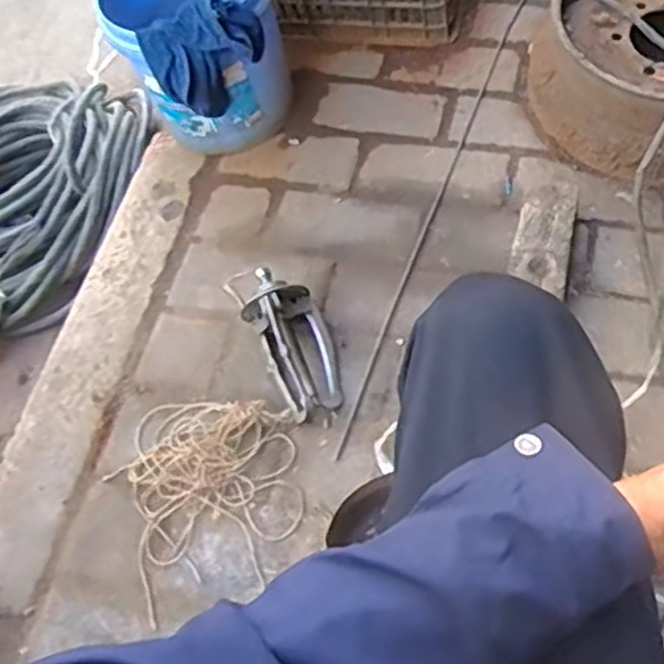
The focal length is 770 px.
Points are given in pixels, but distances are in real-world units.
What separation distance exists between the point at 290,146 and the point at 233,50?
0.826 ft

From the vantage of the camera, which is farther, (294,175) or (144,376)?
(294,175)

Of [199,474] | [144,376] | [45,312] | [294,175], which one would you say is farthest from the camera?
[45,312]

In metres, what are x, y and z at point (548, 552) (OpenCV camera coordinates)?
(0.115, 0.117, 0.410)

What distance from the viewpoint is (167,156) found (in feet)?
4.535

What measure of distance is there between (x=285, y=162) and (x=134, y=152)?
30.3cm

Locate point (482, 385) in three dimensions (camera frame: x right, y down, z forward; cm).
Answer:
(9.9, 3.5, 50.0)

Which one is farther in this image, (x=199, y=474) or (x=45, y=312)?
(x=45, y=312)

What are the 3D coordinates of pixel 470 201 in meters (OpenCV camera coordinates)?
(0.220, -0.208, 1.197)

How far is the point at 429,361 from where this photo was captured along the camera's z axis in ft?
1.710

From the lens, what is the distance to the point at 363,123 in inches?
52.25

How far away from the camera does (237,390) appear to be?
3.631 ft

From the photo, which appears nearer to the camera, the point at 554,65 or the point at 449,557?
the point at 449,557

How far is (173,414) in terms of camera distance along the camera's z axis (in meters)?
1.103

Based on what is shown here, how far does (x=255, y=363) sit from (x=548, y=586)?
2.424 feet

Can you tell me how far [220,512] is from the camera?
1011 millimetres

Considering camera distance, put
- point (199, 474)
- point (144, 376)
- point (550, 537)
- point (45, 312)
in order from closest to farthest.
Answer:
point (550, 537) < point (199, 474) < point (144, 376) < point (45, 312)

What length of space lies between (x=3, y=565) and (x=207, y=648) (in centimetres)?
76.6

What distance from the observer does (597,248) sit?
1.119 meters

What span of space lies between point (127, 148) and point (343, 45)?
45.5cm

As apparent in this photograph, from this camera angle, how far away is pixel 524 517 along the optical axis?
0.414 m

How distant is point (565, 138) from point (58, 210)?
93.9 cm

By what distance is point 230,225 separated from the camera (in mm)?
1266
